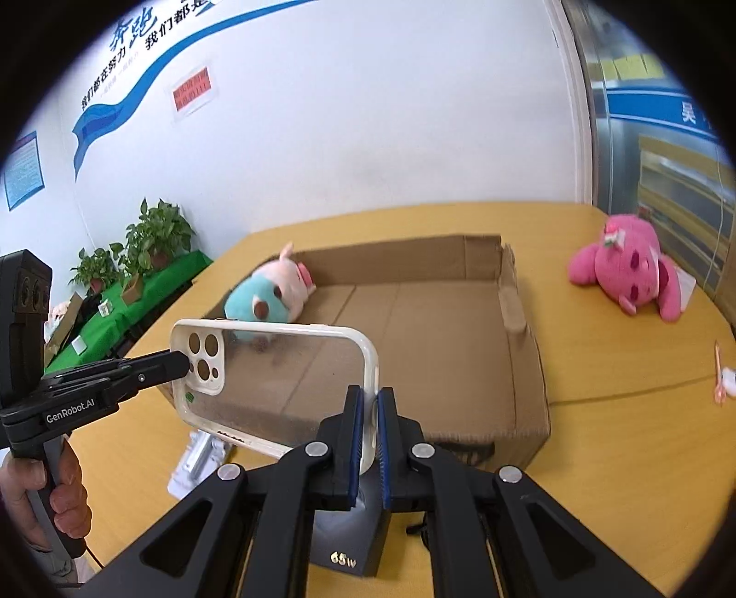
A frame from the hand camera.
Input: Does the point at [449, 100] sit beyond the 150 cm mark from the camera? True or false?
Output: False
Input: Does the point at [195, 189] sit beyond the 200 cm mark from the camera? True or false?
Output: False
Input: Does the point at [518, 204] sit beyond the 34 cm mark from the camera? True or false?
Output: True
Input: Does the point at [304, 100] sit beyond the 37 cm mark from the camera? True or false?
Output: True
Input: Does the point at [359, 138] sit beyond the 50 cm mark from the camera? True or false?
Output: True
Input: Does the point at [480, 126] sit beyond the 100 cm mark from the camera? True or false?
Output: False
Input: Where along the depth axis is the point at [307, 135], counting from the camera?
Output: 81.2 cm
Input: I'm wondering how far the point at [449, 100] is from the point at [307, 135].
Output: 49.0 cm
